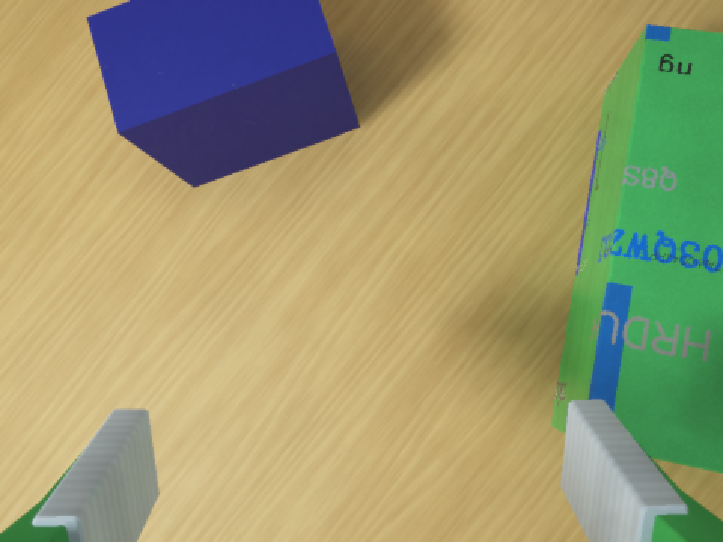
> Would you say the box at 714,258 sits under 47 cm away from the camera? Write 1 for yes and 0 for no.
1
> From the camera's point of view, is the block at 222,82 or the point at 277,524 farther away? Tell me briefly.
The point at 277,524.
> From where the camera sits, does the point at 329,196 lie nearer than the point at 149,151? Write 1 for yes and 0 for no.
0
